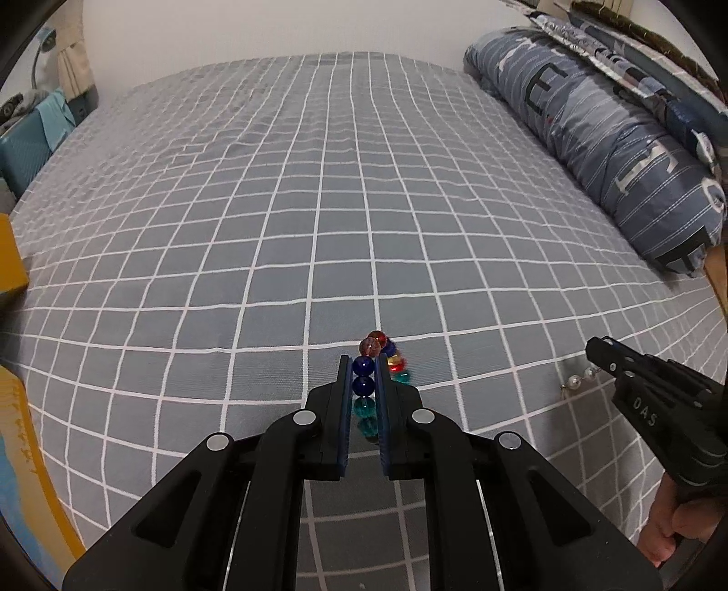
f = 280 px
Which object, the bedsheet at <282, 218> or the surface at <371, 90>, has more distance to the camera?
surface at <371, 90>

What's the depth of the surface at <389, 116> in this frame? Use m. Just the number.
0.461

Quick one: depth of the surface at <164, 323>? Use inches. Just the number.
7.0

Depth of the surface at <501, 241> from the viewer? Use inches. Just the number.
10.6

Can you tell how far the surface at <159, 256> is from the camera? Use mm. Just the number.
215

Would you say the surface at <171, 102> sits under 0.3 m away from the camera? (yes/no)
No.

